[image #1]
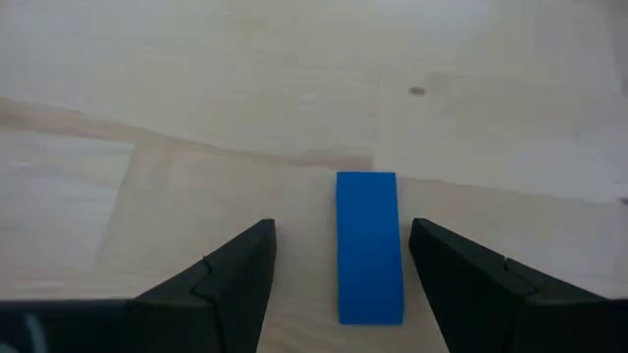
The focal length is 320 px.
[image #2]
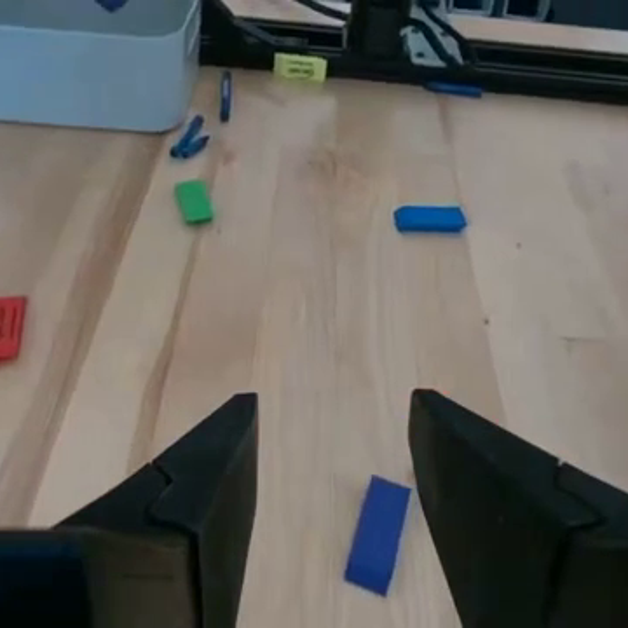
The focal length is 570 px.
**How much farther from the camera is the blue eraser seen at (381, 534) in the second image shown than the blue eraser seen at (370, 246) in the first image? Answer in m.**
0.154 meters

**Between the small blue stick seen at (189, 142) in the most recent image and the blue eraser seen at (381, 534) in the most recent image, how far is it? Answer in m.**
0.331 meters

